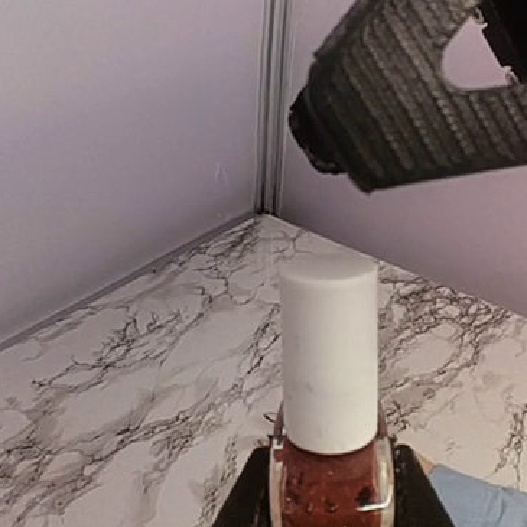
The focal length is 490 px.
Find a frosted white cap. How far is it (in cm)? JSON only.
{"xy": [327, 290], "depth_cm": 7.0}
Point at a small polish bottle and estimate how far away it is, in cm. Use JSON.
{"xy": [329, 478], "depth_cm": 6.9}
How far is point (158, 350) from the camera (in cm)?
49.8
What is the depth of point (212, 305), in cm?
57.9
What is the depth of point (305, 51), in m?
0.721
